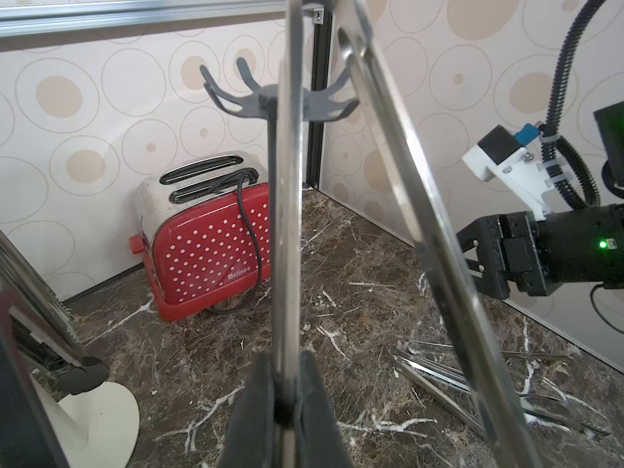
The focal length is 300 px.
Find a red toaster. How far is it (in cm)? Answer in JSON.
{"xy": [192, 242], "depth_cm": 45.0}
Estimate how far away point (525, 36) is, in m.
0.452
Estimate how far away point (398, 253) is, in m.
0.641
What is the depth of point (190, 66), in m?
0.561
